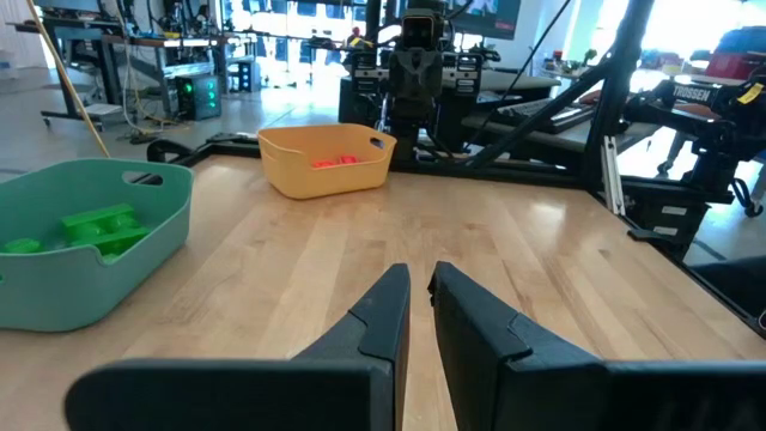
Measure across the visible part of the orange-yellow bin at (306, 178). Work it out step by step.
True size ≈ 19.5 cm
Opposite edges: (264, 164), (390, 156)
Size in pixels = √((390 − 264)² + (164 − 156)²) = 126 px
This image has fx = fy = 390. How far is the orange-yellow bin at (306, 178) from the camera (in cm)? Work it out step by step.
Distance = focal length × true size ÷ size in pixels = 390 × 19.5 ÷ 126 = 60.4 cm
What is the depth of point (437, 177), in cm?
72.5
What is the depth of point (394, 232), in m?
0.507
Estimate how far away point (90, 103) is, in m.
4.040
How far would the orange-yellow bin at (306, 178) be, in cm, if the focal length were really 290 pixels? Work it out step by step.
Distance = focal length × true size ÷ size in pixels = 290 × 19.5 ÷ 126 = 44.9 cm
